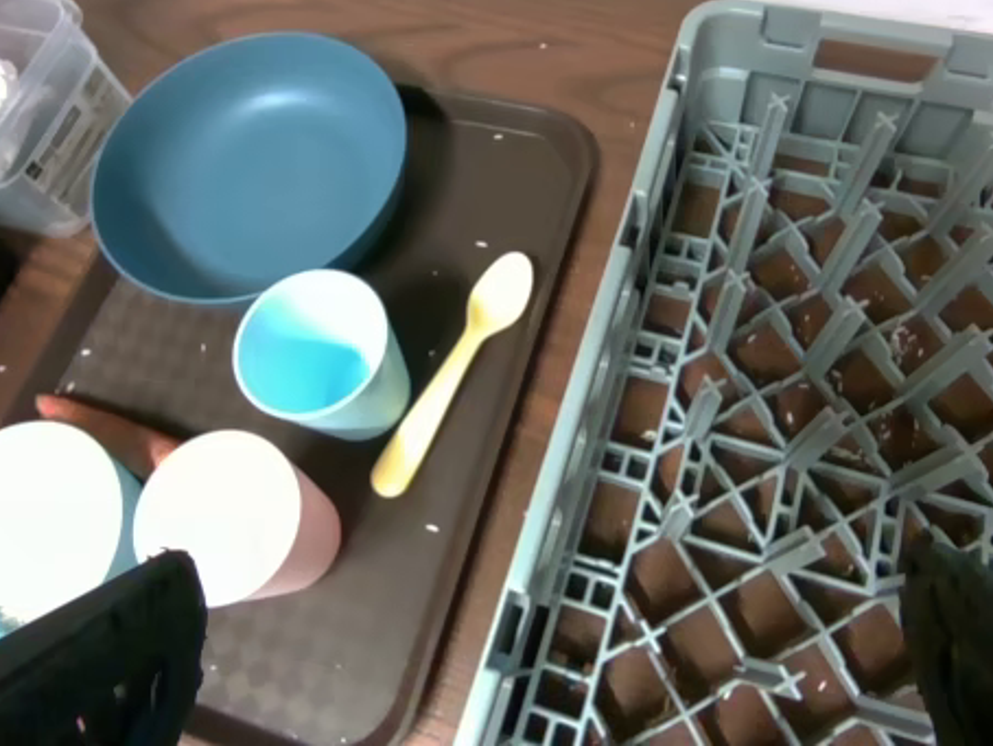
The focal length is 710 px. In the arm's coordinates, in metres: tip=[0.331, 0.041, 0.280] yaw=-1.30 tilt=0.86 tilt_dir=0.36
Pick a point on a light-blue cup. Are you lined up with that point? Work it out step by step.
Light-blue cup: at (318, 359)
Spot straight below the gripper: (598, 653)
Offset right in the image: about -0.146 m
Offset up in the image: about 0.144 m
Image right, in the arm's axes = (cos(yaw), sin(yaw)) = (cos(-1.30), sin(-1.30)) = (0.267, -0.964)
Image up, in the arm's axes = (-sin(yaw), cos(yaw)) = (0.964, 0.267)
Move = offset right * image right + offset up * image up = -0.146 * (0.267, -0.964) + 0.144 * (0.964, 0.267) = (0.100, 0.179) m
Target = tip + move = (0.331, 0.041) + (0.100, 0.179) = (0.431, 0.220) m
Distance to move = sqrt(0.100^2 + 0.179^2) = 0.205 m
Lined up (within 0.02 m)? 0.205 >= 0.02, so no
